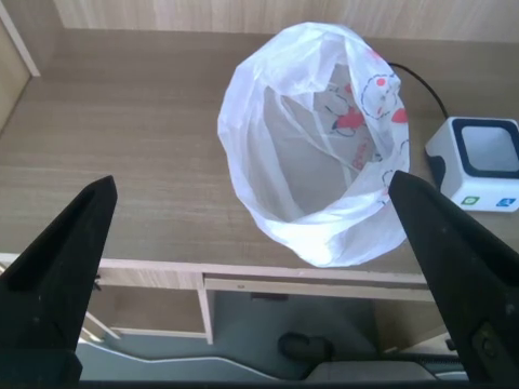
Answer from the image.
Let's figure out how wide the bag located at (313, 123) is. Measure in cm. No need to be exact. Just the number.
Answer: 23
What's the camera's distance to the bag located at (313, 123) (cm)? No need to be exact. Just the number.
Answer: 55
